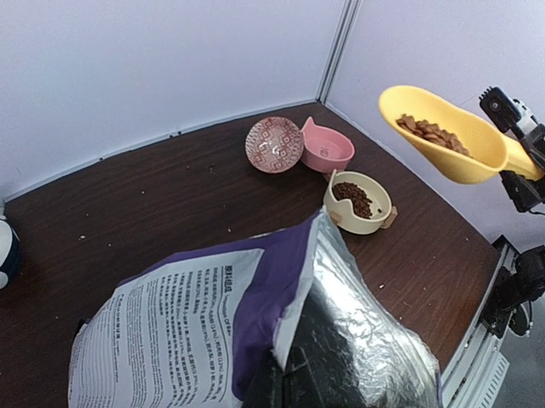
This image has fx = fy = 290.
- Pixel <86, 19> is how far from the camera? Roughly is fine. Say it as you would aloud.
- Three hundred twenty-nine millimetres.
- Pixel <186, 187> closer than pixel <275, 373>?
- No.
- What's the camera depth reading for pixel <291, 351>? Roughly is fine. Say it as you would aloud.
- Eighty-six millimetres.
